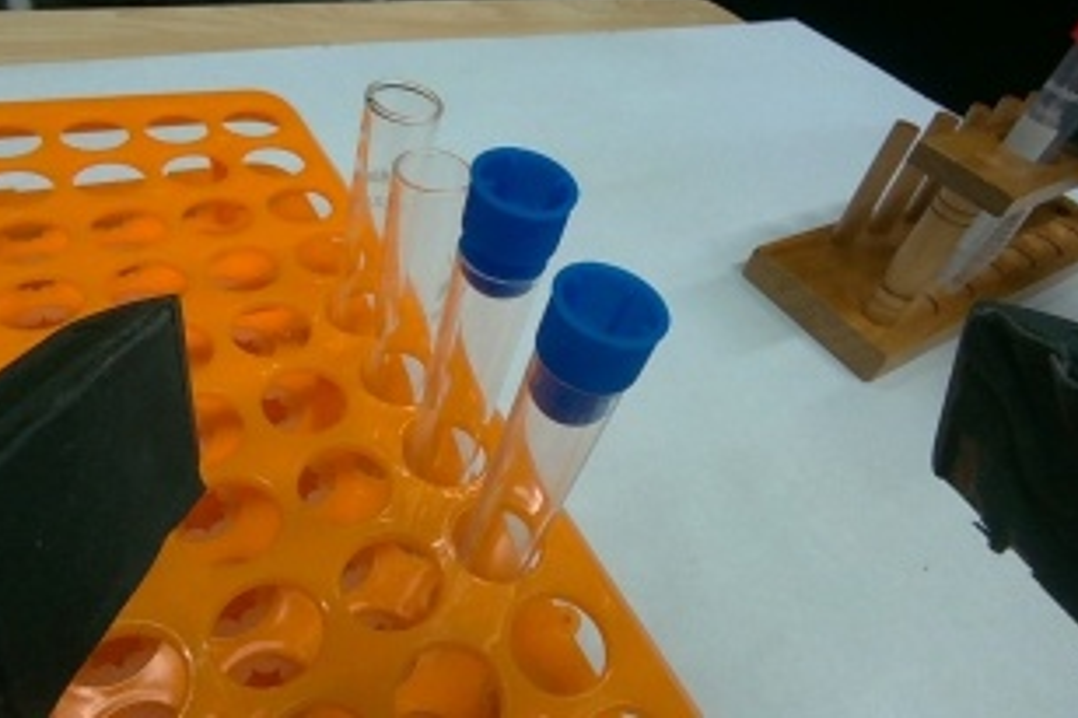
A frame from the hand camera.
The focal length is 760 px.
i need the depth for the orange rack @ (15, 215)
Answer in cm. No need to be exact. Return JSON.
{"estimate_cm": 19}

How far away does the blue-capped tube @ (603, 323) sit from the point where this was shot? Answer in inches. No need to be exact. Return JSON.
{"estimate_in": 4}

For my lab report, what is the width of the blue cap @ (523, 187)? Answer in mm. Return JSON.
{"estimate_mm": 14}

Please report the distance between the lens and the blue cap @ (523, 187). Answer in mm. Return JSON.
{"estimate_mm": 114}

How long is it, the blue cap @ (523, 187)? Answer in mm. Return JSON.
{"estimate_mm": 20}

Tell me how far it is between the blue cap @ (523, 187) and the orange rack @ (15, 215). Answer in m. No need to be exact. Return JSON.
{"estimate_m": 0.14}

